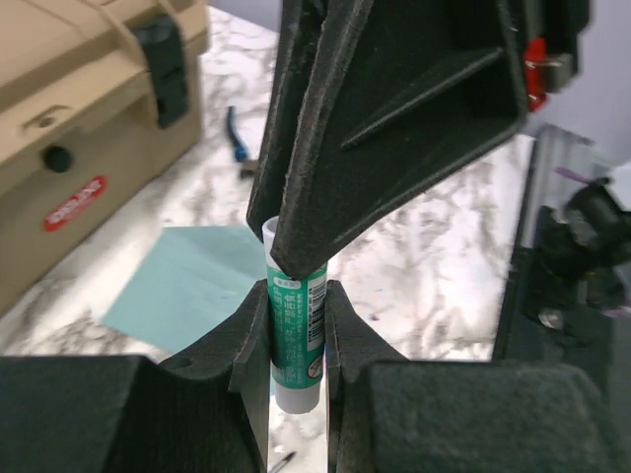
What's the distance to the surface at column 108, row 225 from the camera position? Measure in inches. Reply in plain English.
The z-distance from the camera to the surface at column 108, row 225 is 18.2 inches.
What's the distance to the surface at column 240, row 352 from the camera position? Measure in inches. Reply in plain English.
The z-distance from the camera to the surface at column 240, row 352 is 3.2 inches.
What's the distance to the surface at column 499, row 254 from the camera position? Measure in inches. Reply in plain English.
The z-distance from the camera to the surface at column 499, row 254 is 20.8 inches.
